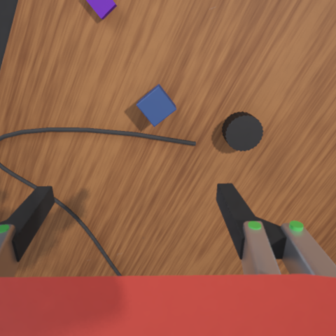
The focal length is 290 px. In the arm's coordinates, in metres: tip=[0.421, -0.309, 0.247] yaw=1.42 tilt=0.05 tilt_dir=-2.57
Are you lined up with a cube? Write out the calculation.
Cube: pixel (156, 105)
Going straight down, the gripper lands at: (150, 119)
Offset right in the image ≈ 0.008 m
Offset up in the image ≈ 0.014 m
Image right, in the arm's axes = (cos(yaw), sin(yaw)) = (cos(1.42), sin(1.42)) = (0.150, 0.989)
Image up, in the arm's axes = (-sin(yaw), cos(yaw)) = (-0.989, 0.150)
Move = offset right · image right + offset up · image up = 0.008 · (0.150, 0.989) + 0.014 · (-0.989, 0.150) = (-0.013, 0.010) m
Goal = tip + move = (0.421, -0.309) + (-0.013, 0.010) = (0.408, -0.299) m
Distance to move = √((-0.013)² + 0.010²) = 0.016 m
Lined up (within 0.02 m)? 0.016 < 0.02, so yes
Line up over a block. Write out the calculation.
Block: pixel (102, 7)
Going straight down, the gripper lands at: (150, 119)
Offset right in the image ≈ -0.046 m
Offset up in the image ≈ 0.109 m
Image right, in the arm's axes = (cos(yaw), sin(yaw)) = (cos(1.42), sin(1.42)) = (0.150, 0.989)
Image up, in the arm's axes = (-sin(yaw), cos(yaw)) = (-0.989, 0.150)
Move = offset right · image right + offset up · image up = -0.046 · (0.150, 0.989) + 0.109 · (-0.989, 0.150) = (-0.115, -0.029) m
Goal = tip + move = (0.421, -0.309) + (-0.115, -0.029) = (0.306, -0.338) m
Distance to move = √((-0.115)² + (-0.029)²) = 0.119 m
Lined up already (within 0.02 m)? 0.119 ≥ 0.02, so no
